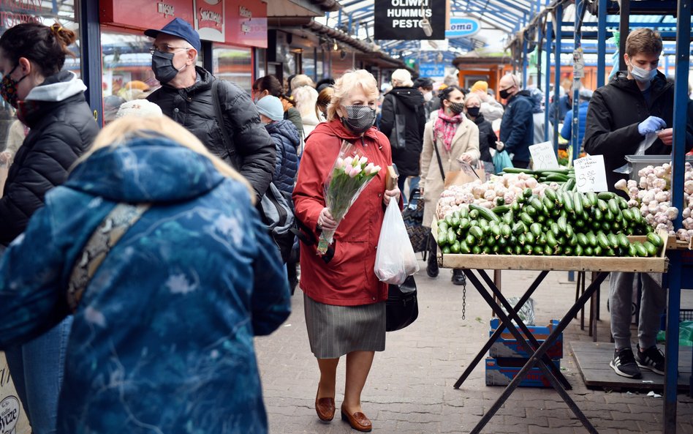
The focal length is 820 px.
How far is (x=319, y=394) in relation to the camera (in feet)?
15.5

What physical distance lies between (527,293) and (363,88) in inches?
72.7

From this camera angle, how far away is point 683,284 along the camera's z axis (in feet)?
14.2

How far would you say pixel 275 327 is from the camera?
2.43 metres

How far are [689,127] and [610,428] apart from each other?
1.94 m

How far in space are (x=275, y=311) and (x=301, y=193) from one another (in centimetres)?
212

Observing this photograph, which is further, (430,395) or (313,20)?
(313,20)

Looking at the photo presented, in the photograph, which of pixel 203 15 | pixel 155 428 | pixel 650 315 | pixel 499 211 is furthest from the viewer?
pixel 203 15

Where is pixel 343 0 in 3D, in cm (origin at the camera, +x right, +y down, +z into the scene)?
(-7, -606, 2283)

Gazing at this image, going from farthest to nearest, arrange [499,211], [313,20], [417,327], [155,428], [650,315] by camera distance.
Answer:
[313,20] → [417,327] → [650,315] → [499,211] → [155,428]

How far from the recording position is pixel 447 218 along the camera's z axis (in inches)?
171

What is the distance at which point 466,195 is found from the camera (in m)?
4.96

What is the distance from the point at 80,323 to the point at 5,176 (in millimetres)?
2871

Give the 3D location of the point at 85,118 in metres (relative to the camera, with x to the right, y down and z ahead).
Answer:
(-1.05, -0.39, 3.28)

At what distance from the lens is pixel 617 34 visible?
781 centimetres

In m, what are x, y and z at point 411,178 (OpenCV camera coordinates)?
(0.87, -0.51, 10.91)

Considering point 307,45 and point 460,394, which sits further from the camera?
point 307,45

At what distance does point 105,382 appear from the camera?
1897 mm

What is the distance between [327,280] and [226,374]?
2.39 metres

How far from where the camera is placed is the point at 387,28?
13.9 meters

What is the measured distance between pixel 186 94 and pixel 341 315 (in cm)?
145

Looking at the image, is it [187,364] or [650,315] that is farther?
[650,315]

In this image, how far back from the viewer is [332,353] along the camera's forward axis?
14.4 feet
